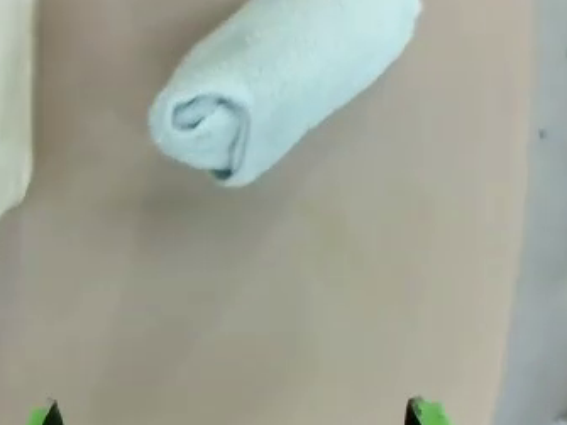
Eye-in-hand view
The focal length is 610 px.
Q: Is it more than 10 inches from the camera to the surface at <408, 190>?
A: Yes
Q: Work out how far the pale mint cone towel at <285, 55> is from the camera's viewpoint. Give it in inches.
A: Approx. 9.0 inches
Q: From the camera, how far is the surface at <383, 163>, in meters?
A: Approx. 0.433 meters
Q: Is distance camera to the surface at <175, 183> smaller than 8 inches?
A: No
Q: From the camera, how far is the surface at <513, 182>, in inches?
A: Approx. 18.4 inches
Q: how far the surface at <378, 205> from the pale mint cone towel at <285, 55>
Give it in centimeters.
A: Approx. 22.7 centimeters
